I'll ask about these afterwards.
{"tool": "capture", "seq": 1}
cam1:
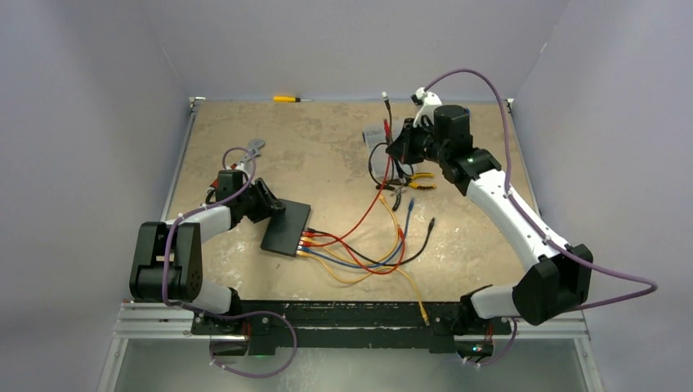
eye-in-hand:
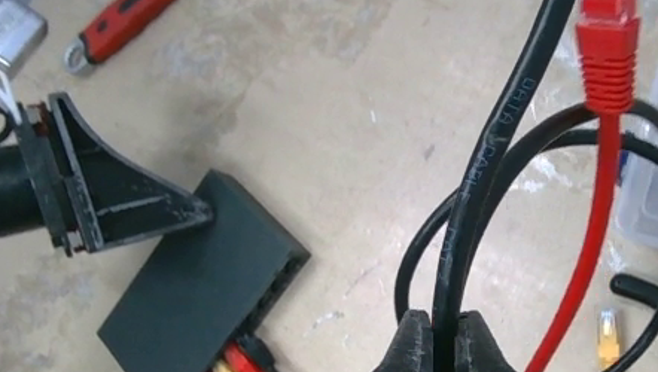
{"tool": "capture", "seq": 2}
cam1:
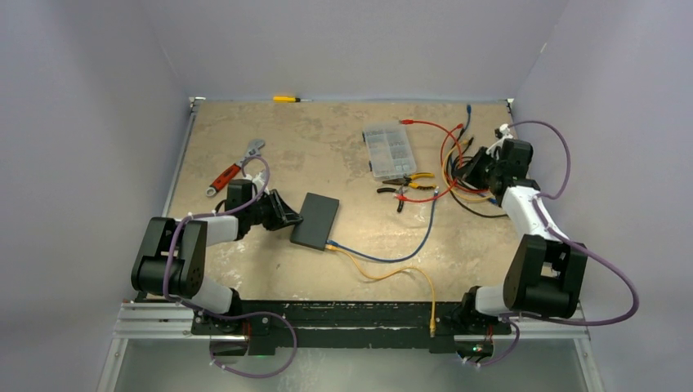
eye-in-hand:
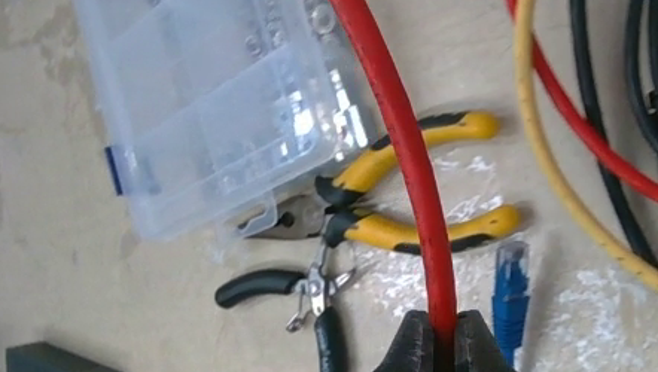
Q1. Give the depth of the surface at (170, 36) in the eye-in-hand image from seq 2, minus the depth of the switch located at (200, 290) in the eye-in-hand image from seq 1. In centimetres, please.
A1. -15.2 cm

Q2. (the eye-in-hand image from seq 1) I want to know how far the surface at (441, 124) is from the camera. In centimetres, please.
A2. roughly 43.1 cm

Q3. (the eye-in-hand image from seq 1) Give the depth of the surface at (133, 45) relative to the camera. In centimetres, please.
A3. roughly 61.5 cm

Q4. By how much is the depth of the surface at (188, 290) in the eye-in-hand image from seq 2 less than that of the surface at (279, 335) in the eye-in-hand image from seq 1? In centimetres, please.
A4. 6.9 cm

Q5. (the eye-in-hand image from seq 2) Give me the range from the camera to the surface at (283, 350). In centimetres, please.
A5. roughly 34.4 cm

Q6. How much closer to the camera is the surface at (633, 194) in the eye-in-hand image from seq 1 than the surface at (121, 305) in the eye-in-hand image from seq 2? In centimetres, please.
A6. 12.5 cm

